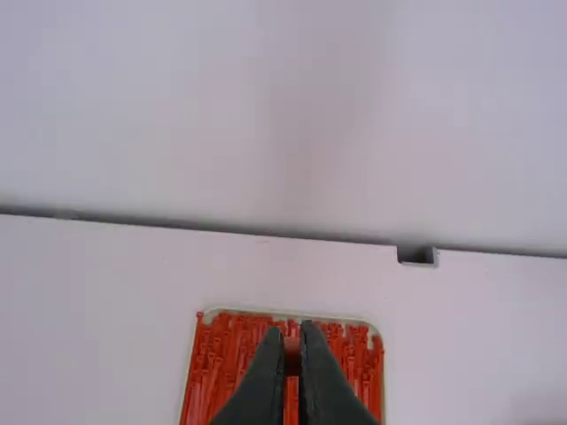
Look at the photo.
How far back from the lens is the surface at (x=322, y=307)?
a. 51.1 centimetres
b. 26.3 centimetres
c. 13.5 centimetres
a. 51.1 centimetres
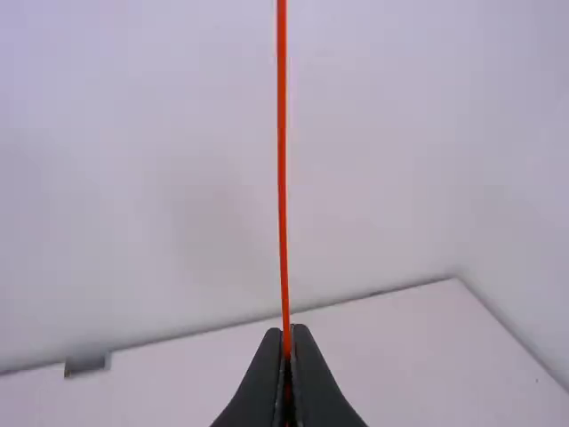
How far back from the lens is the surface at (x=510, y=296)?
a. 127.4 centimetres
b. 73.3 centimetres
b. 73.3 centimetres
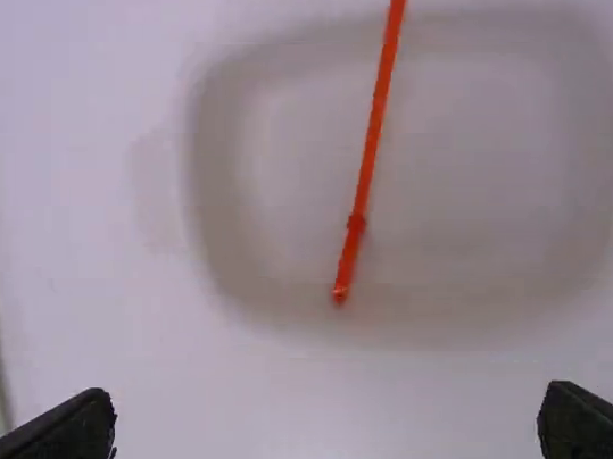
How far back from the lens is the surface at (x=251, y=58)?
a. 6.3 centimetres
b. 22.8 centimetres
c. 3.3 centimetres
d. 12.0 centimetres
b. 22.8 centimetres
